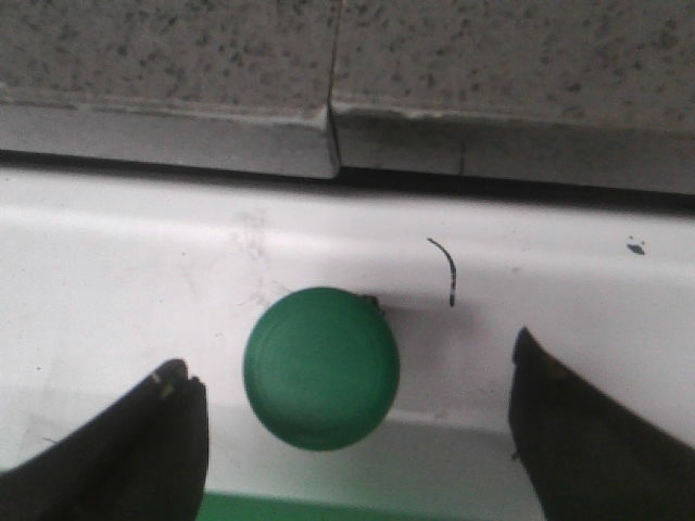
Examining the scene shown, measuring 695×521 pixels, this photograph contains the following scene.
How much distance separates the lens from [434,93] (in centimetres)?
12.2

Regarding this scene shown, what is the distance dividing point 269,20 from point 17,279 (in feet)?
0.518

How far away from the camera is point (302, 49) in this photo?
12.6cm

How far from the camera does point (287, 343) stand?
132mm

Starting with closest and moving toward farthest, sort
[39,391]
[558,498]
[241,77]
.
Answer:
[558,498]
[241,77]
[39,391]

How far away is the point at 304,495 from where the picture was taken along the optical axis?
187mm

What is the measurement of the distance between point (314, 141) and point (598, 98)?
6.6cm

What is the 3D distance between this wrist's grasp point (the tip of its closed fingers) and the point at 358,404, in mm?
12

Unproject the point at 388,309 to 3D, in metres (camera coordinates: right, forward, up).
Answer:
(0.017, 0.207, -0.024)

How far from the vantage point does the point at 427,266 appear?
209 millimetres

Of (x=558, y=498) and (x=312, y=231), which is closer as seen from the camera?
(x=558, y=498)

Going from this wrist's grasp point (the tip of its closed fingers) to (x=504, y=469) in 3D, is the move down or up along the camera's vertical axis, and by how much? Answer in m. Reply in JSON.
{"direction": "down", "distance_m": 0.046}

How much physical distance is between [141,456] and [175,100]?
0.078 meters

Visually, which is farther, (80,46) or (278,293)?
(278,293)

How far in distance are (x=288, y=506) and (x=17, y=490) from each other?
133mm

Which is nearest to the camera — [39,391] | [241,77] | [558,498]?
[558,498]

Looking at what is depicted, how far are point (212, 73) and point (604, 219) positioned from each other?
16.0cm

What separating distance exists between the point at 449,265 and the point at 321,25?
0.111 meters

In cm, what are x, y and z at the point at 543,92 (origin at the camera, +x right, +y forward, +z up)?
(4.5, 12.1, 3.5)

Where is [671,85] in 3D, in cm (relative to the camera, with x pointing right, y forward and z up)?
(7.3, 12.0, 3.6)

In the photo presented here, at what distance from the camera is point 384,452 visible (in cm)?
19.2

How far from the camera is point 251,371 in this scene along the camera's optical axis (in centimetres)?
13.3

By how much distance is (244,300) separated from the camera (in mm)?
211

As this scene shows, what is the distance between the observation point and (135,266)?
21.5 centimetres

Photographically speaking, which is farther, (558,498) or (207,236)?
(207,236)

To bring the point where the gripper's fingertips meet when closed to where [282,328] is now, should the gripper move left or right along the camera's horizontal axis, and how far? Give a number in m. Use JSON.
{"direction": "left", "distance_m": 0.018}

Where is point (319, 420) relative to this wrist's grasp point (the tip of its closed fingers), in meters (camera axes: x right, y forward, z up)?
(-0.009, 0.010, -0.009)
